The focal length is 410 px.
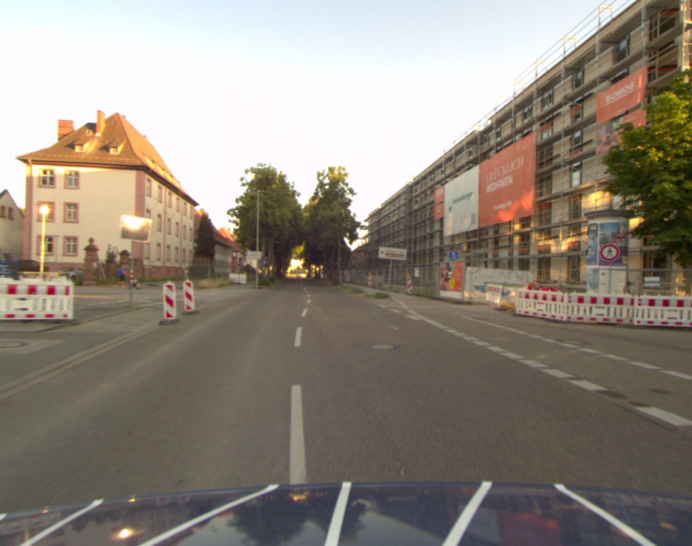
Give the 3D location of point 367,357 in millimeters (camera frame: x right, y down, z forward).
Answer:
(435, 1672, 8170)

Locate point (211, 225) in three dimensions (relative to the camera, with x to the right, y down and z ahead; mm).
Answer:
(-25473, -9030, 78797)

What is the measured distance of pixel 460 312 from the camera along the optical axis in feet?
60.5

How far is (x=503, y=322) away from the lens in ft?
51.2

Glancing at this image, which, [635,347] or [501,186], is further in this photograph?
[501,186]

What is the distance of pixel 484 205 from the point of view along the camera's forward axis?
37.4 metres

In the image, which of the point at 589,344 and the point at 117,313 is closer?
the point at 589,344

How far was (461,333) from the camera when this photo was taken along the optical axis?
1170 cm

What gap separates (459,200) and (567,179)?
1579cm

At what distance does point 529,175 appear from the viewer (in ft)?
99.6

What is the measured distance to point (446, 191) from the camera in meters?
47.3

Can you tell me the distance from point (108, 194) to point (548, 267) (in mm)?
40408

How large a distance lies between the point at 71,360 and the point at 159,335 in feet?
9.86

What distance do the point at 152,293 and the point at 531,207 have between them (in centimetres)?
2653

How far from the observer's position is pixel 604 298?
1418 cm

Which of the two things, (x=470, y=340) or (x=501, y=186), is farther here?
(x=501, y=186)

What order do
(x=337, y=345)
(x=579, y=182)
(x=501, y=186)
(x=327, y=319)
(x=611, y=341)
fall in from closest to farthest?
(x=337, y=345) → (x=611, y=341) → (x=327, y=319) → (x=579, y=182) → (x=501, y=186)

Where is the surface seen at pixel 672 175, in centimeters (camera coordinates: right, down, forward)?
(1162, -349, 1470)

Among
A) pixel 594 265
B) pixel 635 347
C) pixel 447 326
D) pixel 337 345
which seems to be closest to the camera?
pixel 337 345

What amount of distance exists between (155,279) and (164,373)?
37.1 m

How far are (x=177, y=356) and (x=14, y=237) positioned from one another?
158ft

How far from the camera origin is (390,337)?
1096 centimetres

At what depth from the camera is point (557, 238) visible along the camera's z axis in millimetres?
28866
